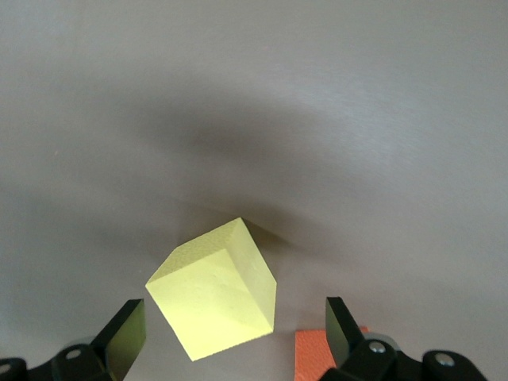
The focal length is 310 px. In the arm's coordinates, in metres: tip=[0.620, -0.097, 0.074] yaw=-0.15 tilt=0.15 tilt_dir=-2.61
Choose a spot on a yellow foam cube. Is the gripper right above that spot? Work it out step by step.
Yellow foam cube: pixel (214, 287)
Where the gripper would land: (241, 284)
Gap right in the picture ≈ -0.017 m
Gap up in the picture ≈ -0.004 m
Picture right, in the arm's axes = (cos(yaw), sin(yaw)) = (cos(-0.15), sin(-0.15)) = (0.989, -0.149)
Picture up, in the arm's axes = (-sin(yaw), cos(yaw)) = (0.149, 0.989)
Move = gap right × picture right + gap up × picture up = -0.017 × (0.989, -0.149) + (-0.004) × (0.149, 0.989) = (-0.017, -0.001) m
New position = tip + move = (0.620, -0.097) + (-0.017, -0.001) = (0.603, -0.098) m
Length of the move = √((-0.017)² + (-0.001)²) = 0.017 m
Lined up (within 0.02 m)? 0.017 < 0.02, so yes
